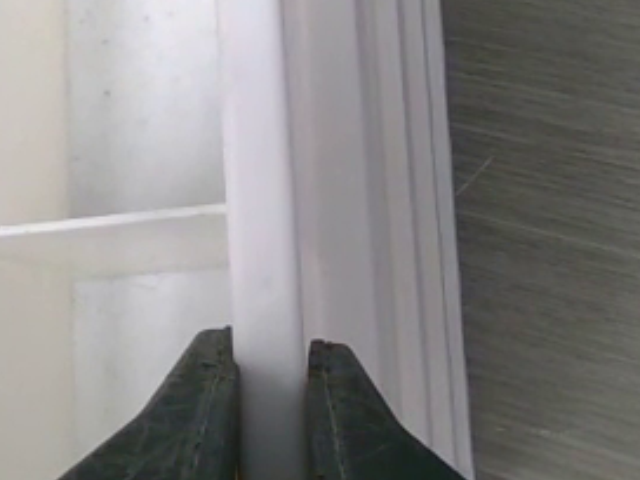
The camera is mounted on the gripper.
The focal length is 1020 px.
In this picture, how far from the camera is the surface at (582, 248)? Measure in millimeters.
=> Roughly 371 millimeters from the viewpoint.
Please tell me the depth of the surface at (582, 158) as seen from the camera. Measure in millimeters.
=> About 375 millimeters.
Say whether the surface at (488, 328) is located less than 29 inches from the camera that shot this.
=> Yes
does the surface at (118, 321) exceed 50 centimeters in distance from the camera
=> No
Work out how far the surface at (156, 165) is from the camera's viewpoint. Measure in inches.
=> It's roughly 8.3 inches from the lens.
